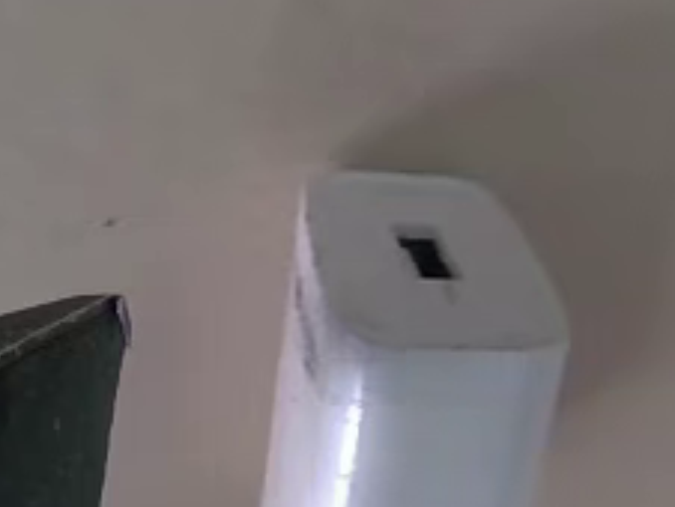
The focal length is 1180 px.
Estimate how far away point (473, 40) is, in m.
0.138
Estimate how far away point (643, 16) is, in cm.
14.1
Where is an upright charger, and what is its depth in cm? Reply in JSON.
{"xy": [407, 439], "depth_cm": 11.2}
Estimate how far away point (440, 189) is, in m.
0.138
